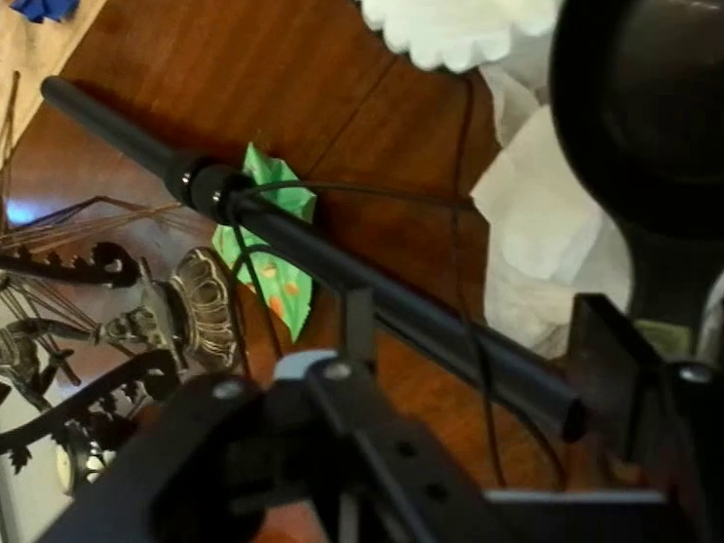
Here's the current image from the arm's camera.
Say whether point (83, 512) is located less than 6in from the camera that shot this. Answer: Yep.
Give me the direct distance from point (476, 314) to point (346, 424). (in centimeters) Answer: Roughly 21.8cm.
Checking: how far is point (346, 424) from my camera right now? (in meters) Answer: Roughly 0.104m.
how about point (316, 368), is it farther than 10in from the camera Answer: Nope.
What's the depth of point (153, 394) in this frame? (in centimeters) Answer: Roughly 41.7cm.
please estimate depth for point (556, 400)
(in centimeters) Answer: Roughly 22.2cm.
